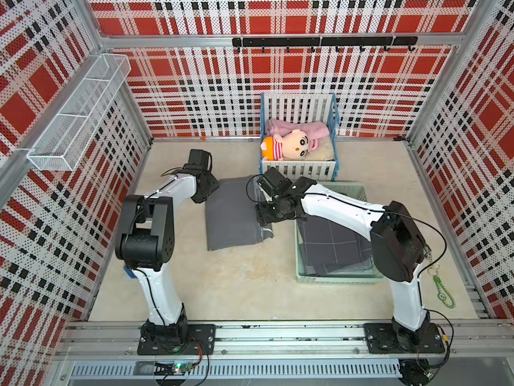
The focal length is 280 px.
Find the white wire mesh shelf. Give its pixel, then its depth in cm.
(61, 145), 69.9 cm
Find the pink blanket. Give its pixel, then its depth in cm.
(273, 127), 108.3 cm
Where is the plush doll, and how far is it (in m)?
(295, 144), 1.013 m
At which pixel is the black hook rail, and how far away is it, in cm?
(387, 42), 91.0 cm
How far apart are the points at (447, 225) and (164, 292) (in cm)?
97.7
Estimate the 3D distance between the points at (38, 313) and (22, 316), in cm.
4.8
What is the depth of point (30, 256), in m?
0.658
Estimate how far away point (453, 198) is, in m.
1.014
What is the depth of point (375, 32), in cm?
91.7
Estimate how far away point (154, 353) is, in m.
0.725
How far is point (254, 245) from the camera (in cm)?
91.2
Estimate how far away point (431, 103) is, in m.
1.094
